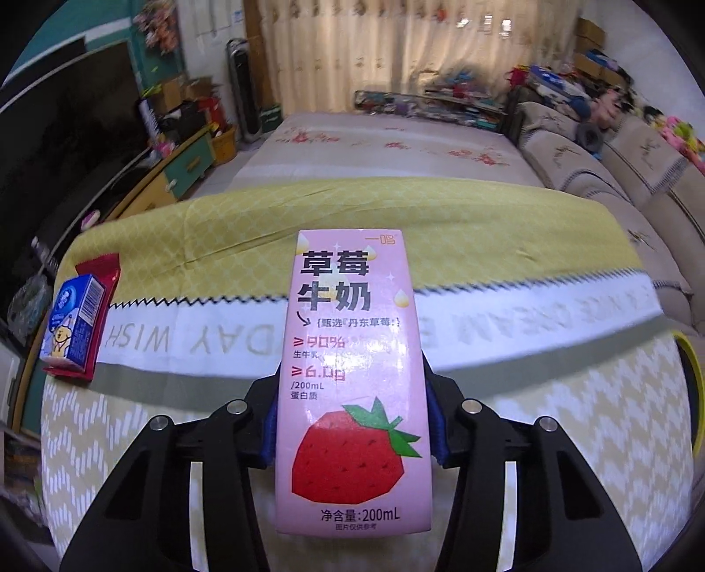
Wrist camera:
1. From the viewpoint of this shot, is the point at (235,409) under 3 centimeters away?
No.
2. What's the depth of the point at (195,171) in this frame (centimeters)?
Depth: 142 centimeters.
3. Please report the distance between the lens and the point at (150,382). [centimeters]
12 centimeters or so.
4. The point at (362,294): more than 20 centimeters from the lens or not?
No.
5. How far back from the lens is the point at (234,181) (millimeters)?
Around 1202 millimeters.
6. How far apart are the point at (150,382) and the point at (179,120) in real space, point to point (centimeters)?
Best guess: 181 centimeters.
